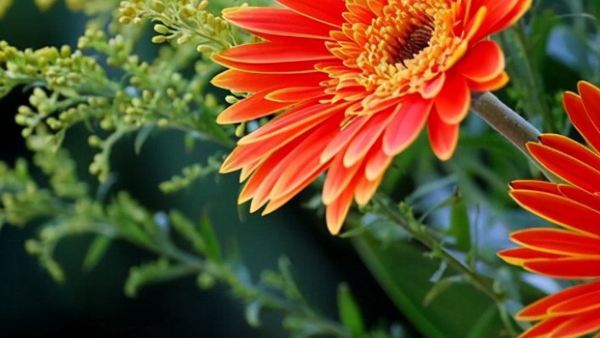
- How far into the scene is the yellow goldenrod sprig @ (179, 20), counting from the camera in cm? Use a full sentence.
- The picture puts the yellow goldenrod sprig @ (179, 20) at a depth of 34.5 cm.
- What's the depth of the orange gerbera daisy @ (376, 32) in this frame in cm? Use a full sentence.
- Looking through the camera, the orange gerbera daisy @ (376, 32) is about 34.6 cm away.
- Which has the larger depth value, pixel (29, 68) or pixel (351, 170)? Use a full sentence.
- In terms of distance to the camera, between pixel (29, 68) and pixel (351, 170) the larger belongs to pixel (29, 68).
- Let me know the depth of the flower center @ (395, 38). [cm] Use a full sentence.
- The estimated depth of the flower center @ (395, 38) from the camera is 34.7 cm.
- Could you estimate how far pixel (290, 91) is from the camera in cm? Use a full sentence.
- From the viewpoint of this photo, pixel (290, 91) is 33.8 cm away.
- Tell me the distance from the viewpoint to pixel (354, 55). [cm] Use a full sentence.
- As far as I can tell, pixel (354, 55) is 34.5 cm from the camera.
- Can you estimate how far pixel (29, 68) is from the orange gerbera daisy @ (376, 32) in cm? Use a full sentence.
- A string stretched from the orange gerbera daisy @ (376, 32) to pixel (29, 68) would measure 10.0 cm.
